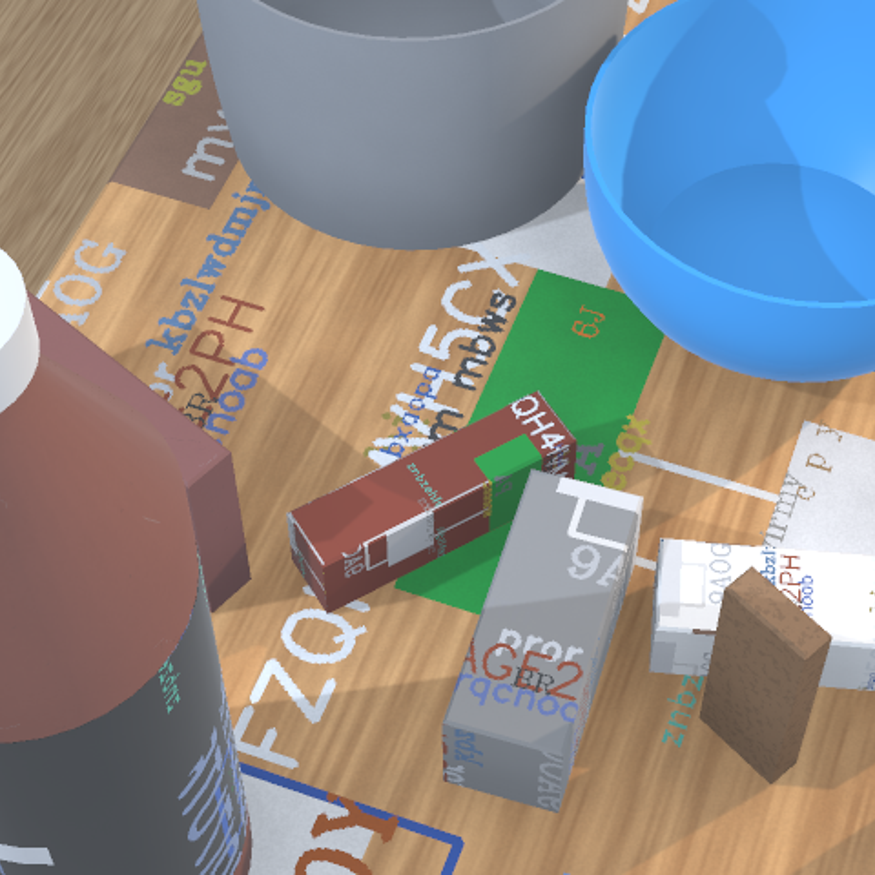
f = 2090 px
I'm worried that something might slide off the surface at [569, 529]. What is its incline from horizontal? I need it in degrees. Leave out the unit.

0

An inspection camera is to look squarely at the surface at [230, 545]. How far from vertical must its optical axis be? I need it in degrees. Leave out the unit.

90

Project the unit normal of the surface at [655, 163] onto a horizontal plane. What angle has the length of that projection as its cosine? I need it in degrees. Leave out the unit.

34

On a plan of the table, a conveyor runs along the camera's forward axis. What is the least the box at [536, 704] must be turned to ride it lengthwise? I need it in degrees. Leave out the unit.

18

